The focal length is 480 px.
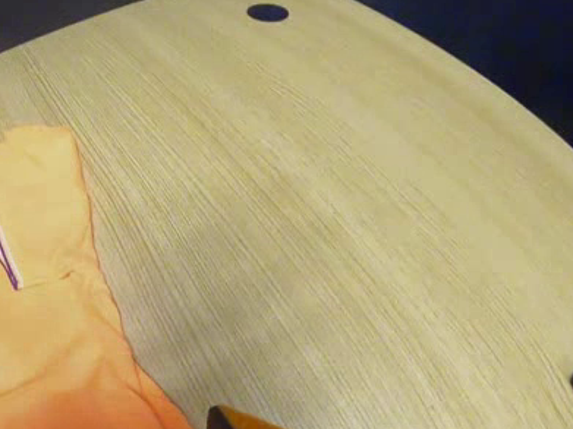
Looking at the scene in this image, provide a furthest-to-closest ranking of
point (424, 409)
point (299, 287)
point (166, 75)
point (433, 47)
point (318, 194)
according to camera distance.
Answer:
1. point (433, 47)
2. point (166, 75)
3. point (318, 194)
4. point (299, 287)
5. point (424, 409)

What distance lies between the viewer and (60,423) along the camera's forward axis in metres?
0.229

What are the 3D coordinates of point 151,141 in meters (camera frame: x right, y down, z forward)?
(-0.115, -0.073, 0.393)

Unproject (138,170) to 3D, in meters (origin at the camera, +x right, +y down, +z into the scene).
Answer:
(-0.120, -0.041, 0.369)

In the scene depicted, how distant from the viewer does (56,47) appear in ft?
1.621

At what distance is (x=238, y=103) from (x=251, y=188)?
11.7 centimetres

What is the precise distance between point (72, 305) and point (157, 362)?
0.074m

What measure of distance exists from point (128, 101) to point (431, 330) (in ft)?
1.157

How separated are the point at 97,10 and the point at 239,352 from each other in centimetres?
51.7

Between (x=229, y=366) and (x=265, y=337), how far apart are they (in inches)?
1.23

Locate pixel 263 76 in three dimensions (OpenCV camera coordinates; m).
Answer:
(-0.015, -0.156, 0.462)

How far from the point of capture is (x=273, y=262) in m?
0.324

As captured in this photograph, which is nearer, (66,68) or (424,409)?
(424,409)

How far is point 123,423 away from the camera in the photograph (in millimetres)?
237

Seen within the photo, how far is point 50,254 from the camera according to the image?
0.982ft

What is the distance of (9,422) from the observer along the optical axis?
221 millimetres

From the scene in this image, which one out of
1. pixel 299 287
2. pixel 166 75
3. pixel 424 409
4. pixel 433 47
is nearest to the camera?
pixel 424 409

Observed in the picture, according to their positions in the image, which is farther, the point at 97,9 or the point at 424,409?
the point at 97,9

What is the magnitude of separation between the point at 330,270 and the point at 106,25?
1.485ft

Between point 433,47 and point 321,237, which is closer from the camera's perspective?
point 321,237

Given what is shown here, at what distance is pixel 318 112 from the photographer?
1.410 feet

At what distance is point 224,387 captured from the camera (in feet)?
0.871

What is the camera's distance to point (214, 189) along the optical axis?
0.362 metres
